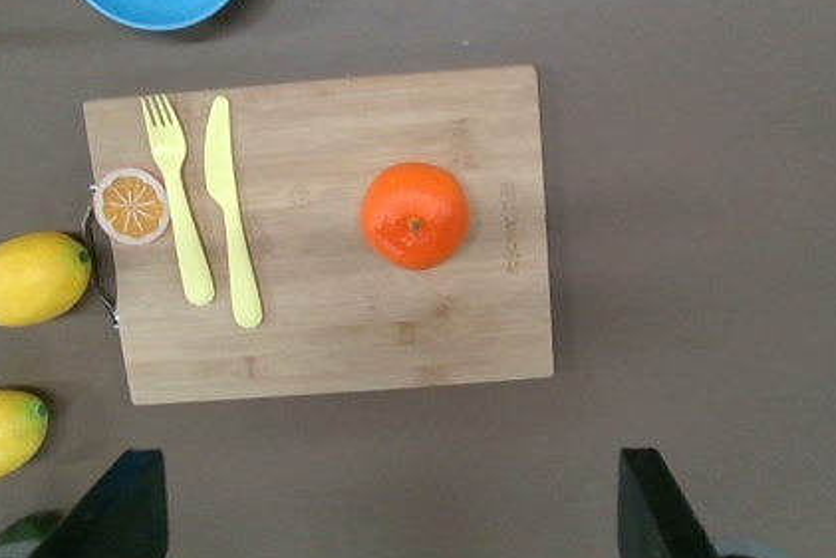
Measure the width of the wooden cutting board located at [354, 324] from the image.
The estimated width of the wooden cutting board located at [354, 324] is 32.4 cm.
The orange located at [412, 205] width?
The breadth of the orange located at [412, 205] is about 7.2 cm.
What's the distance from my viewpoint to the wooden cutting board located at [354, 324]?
Along the camera's viewing axis, the wooden cutting board located at [354, 324] is 58.6 cm out.
